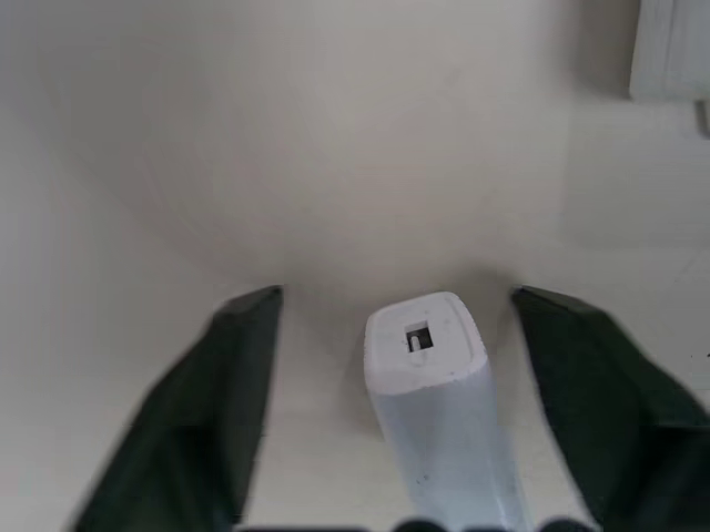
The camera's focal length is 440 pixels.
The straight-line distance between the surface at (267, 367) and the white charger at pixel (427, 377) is 3.4 cm.
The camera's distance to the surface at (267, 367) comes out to 9.4 cm.
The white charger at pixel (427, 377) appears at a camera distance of 8.2 cm.
